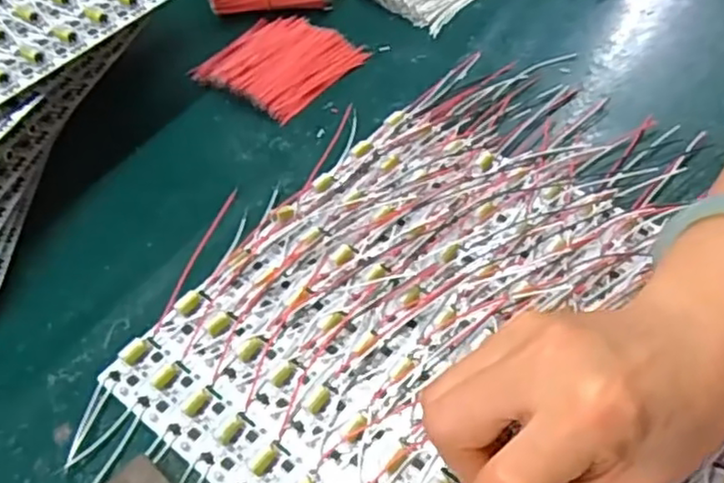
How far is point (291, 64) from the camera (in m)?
0.469
